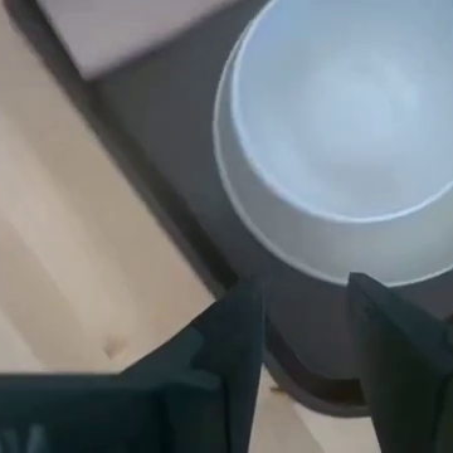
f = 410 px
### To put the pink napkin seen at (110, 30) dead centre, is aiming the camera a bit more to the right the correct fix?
no

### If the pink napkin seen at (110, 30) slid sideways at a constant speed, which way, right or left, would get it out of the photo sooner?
left

